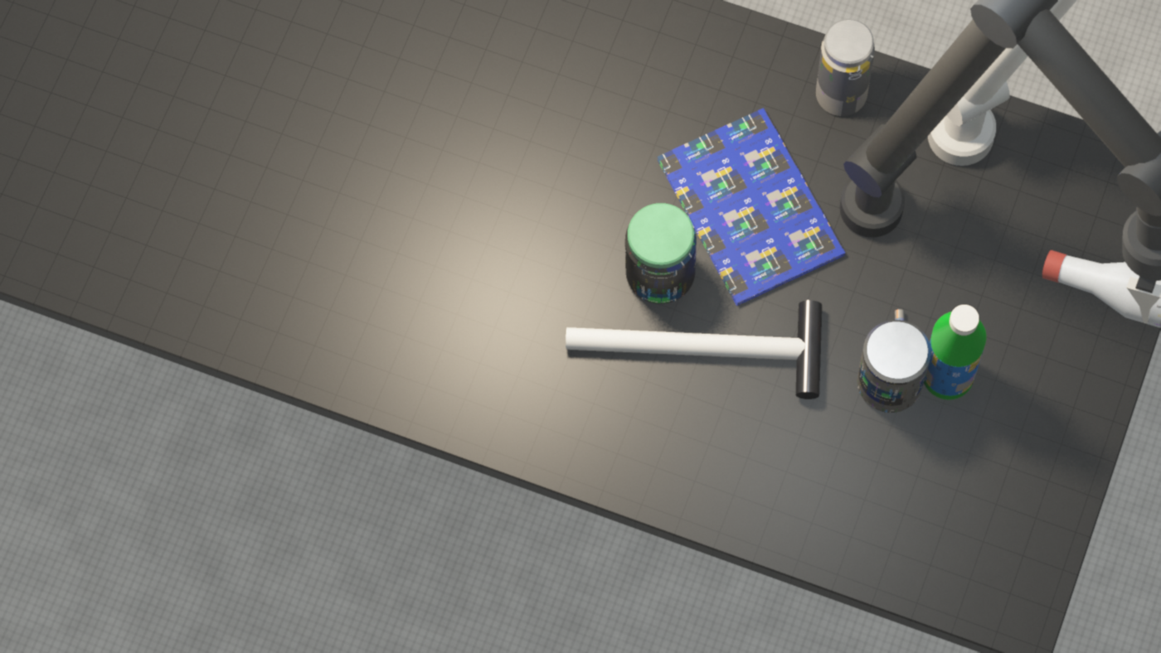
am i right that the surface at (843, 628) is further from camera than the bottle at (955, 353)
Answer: yes
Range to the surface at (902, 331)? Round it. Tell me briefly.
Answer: Estimated at 3.2m.
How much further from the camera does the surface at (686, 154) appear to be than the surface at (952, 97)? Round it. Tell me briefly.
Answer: Around 0.5m, I think.
